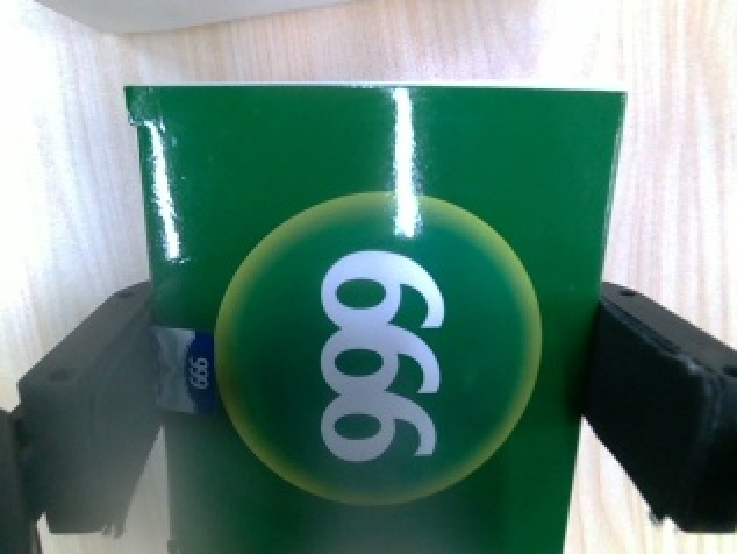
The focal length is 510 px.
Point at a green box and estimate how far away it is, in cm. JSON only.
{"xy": [380, 206], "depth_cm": 7.9}
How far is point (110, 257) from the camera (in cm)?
17.9
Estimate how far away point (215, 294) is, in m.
0.083
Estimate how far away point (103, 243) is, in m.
0.178
